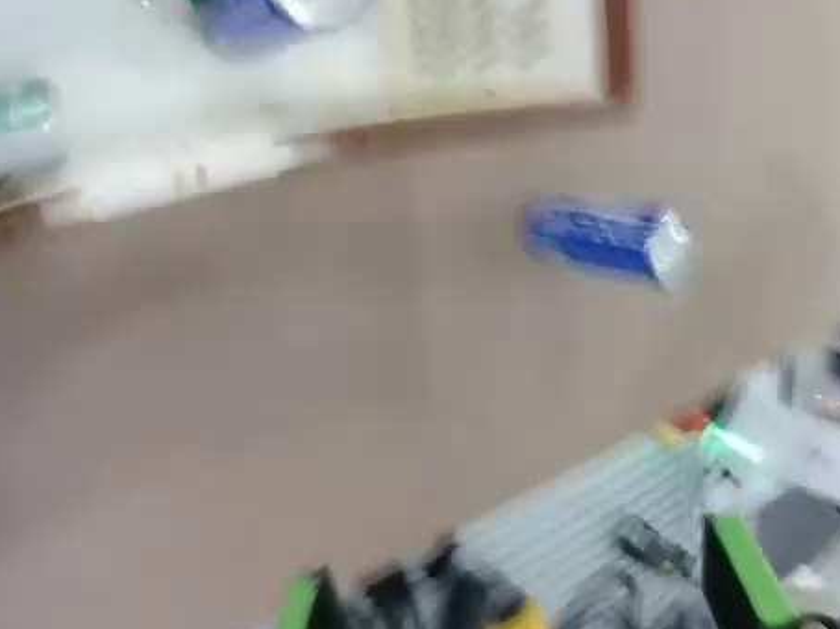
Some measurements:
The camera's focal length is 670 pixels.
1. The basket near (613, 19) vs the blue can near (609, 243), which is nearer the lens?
basket
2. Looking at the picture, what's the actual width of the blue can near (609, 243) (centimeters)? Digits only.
4.7
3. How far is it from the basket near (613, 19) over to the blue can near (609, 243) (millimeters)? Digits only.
207
